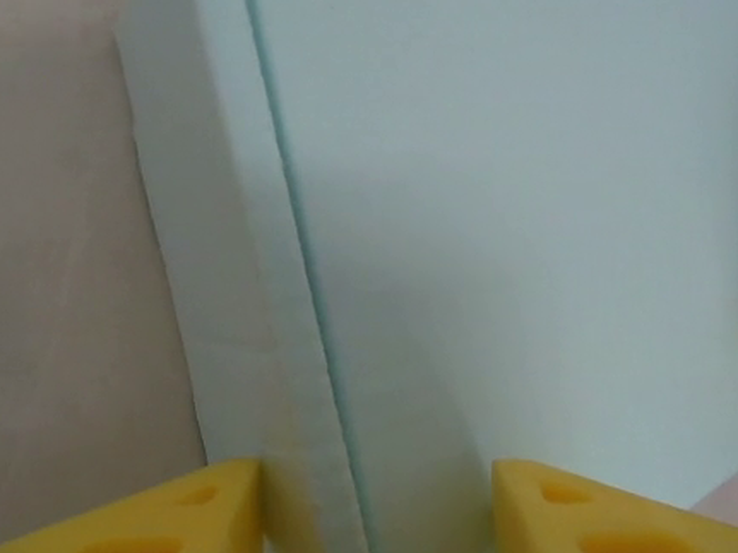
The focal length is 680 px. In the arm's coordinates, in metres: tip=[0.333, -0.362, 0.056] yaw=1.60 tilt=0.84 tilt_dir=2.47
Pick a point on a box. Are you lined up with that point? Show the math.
Box: at (553, 172)
Where the gripper would land if lowered straight down: (377, 496)
Offset right in the picture: about 0.028 m
Offset up in the picture: about 0.048 m
Picture right, in the arm's axes = (cos(yaw), sin(yaw)) = (cos(1.60), sin(1.60)) = (-0.029, 1.000)
Picture up, in the arm's axes = (-sin(yaw), cos(yaw)) = (-1.000, -0.029)
Move = offset right * picture right + offset up * picture up = 0.028 * (-0.029, 1.000) + 0.048 * (-1.000, -0.029) = (-0.049, 0.027) m
Target = tip + move = (0.333, -0.362) + (-0.049, 0.027) = (0.284, -0.335) m
Length of the move = sqrt((-0.049)^2 + 0.027^2) = 0.056 m
Lined up (within 0.02 m)? 0.056 >= 0.02, so no
